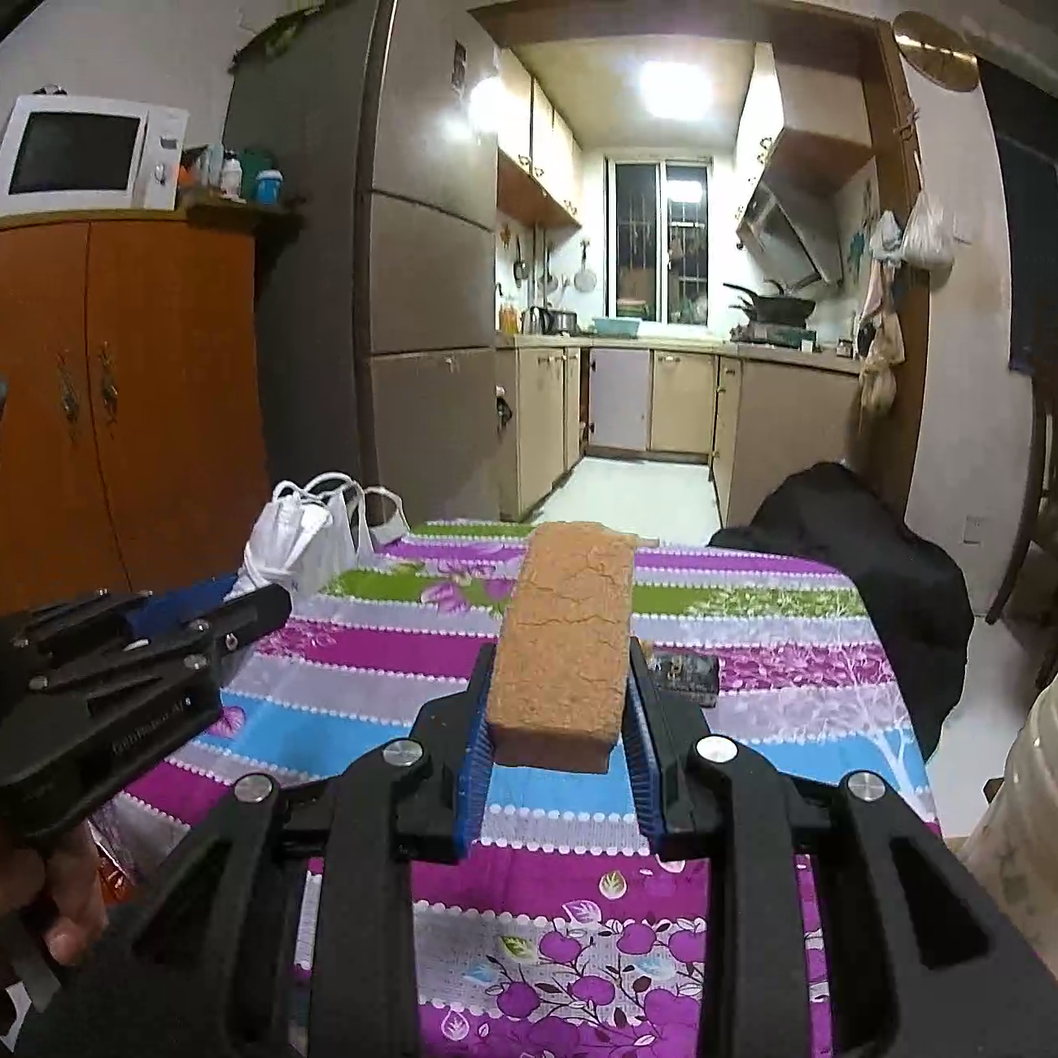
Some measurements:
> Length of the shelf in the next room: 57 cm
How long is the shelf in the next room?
The shelf in the next room is 57 cm long.
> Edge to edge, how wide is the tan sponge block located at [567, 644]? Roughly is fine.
3cm
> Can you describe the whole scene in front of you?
A brightly lit kitchen with pale cabinets and a window lies beyond a table covered by a colourful striped cloth. Above the table, a tan block sits between two black gripper jaws, and another black gripper is visible on the left. A white microwave stands on an orange-brown cabinet at the left.
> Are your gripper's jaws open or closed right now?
Partly open, around a block
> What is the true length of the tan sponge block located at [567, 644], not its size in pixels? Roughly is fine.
6cm
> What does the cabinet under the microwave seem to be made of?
It seems to be made of wood with an orange-brown finish.
